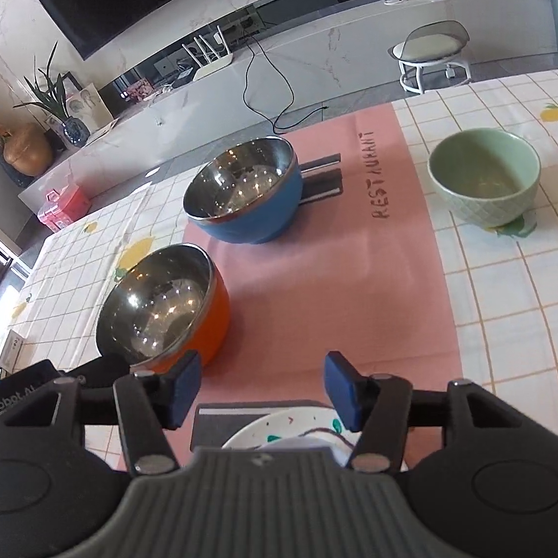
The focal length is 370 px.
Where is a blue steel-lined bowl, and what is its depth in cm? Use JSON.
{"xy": [225, 196], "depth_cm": 39.2}
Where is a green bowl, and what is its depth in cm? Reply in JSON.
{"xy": [484, 173], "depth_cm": 27.8}
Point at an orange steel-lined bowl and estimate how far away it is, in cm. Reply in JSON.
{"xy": [167, 306], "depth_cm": 32.9}
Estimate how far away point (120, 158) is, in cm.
176.7
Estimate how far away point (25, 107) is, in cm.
175.5
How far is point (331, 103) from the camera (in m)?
1.370
